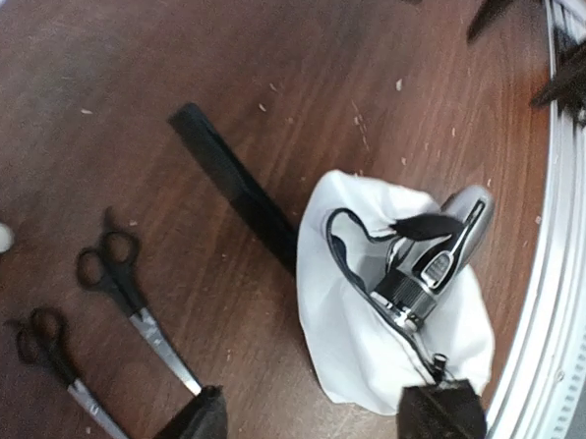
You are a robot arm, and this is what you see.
<question>distance camera point (248, 8)
Reply in plain English.</question>
<answer>The depth at point (248, 8) is 27.4 centimeters.</answer>
<question>distance camera point (91, 261)
Reply in plain English.</question>
<answer>The depth at point (91, 261) is 20.8 centimeters.</answer>
<question>distance camera point (428, 420)
Reply in plain English.</question>
<answer>The depth at point (428, 420) is 7.1 centimeters.</answer>
<question>distance camera point (142, 208)
Reply in plain English.</question>
<answer>The depth at point (142, 208) is 22.1 centimeters.</answer>
<question>distance camera point (158, 428)
Reply in plain English.</question>
<answer>The depth at point (158, 428) is 18.7 centimeters.</answer>
